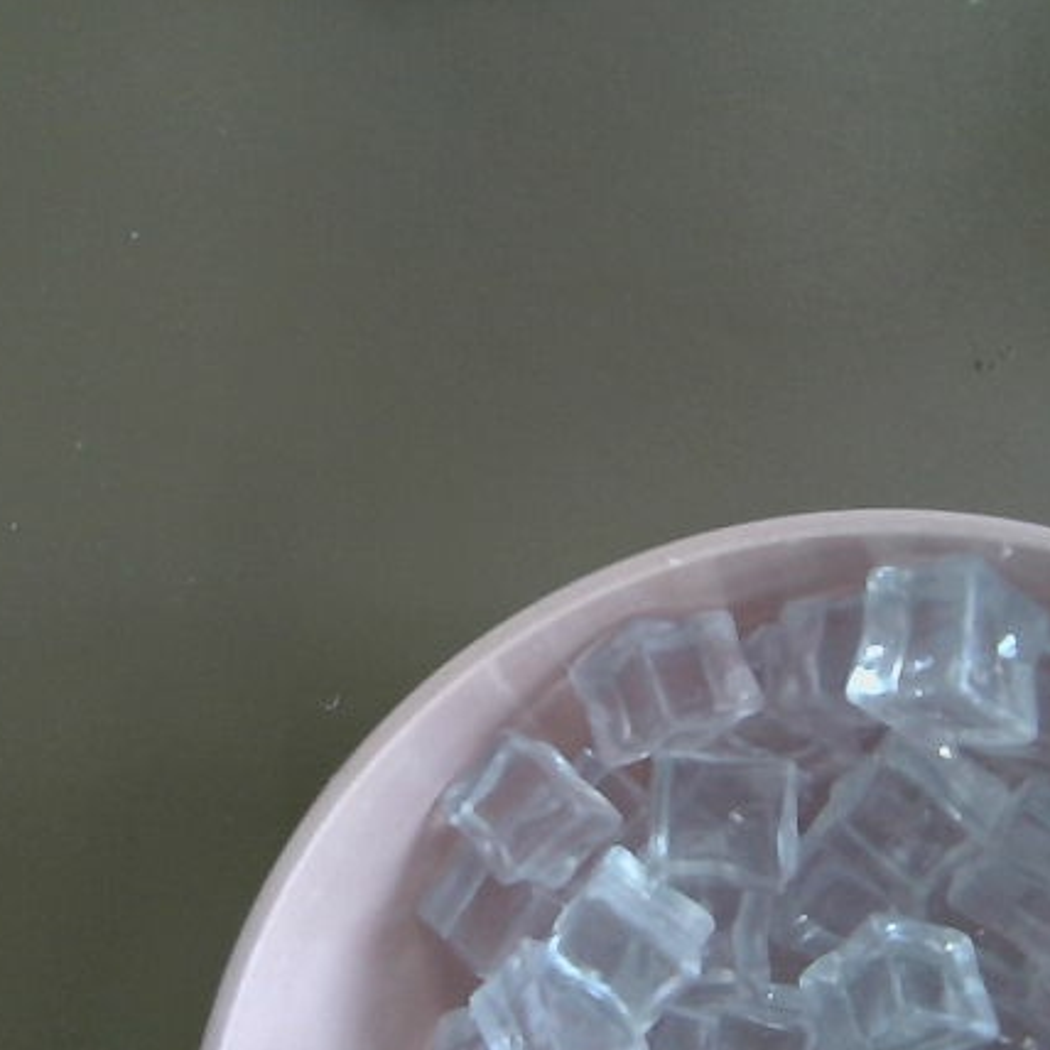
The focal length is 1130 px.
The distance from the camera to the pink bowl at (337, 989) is 20.1 cm.
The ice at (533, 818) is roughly 2.4 cm across.
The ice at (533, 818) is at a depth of 20.7 cm.
